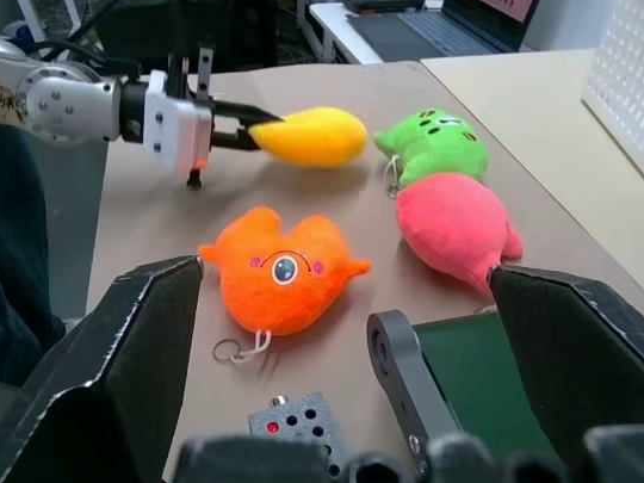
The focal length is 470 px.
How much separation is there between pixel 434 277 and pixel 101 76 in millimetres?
288

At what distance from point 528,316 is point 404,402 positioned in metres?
0.138

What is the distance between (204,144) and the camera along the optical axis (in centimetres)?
36.1

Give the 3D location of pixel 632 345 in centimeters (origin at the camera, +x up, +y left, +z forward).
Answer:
(-1.4, -4.2, 6.4)

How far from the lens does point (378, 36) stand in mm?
1028

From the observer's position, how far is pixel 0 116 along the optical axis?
338 millimetres

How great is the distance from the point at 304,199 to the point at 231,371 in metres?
0.182

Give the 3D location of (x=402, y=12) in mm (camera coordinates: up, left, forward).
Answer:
(575, -201, 1187)

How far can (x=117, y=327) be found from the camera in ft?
0.212

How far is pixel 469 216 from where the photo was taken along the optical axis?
32.2cm

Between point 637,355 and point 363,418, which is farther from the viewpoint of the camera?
point 363,418

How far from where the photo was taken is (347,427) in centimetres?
25.7

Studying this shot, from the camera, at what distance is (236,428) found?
0.253 meters

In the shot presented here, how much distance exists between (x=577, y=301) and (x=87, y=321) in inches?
2.90

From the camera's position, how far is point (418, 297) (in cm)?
32.6

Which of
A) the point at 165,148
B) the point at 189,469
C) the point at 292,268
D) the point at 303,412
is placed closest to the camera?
the point at 189,469

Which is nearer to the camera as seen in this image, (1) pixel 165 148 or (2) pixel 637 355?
(2) pixel 637 355

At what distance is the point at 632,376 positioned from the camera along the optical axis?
63mm

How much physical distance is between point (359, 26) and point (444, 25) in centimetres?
20.1

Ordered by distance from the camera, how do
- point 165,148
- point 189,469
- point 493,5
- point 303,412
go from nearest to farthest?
point 189,469
point 303,412
point 165,148
point 493,5

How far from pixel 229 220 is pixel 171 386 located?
1.053ft

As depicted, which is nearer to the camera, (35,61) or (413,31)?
(35,61)

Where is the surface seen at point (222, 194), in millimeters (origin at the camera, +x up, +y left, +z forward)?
(41, 88, 415)
